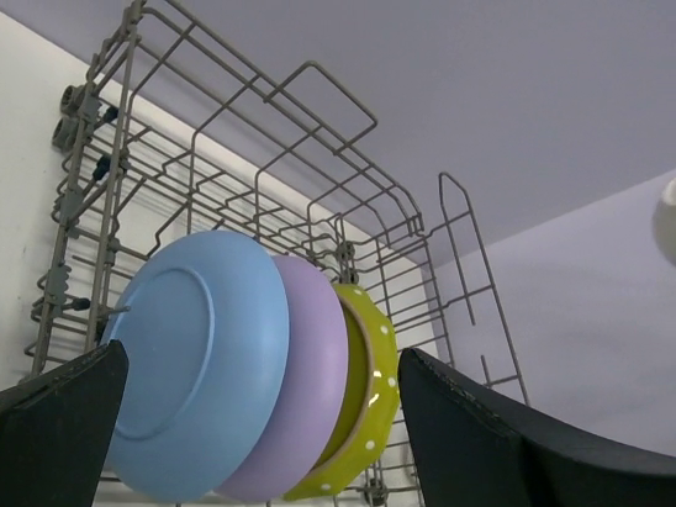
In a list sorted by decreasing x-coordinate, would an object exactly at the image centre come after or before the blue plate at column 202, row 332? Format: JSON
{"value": "before"}

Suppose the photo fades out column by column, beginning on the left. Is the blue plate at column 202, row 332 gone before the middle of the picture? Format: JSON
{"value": "yes"}

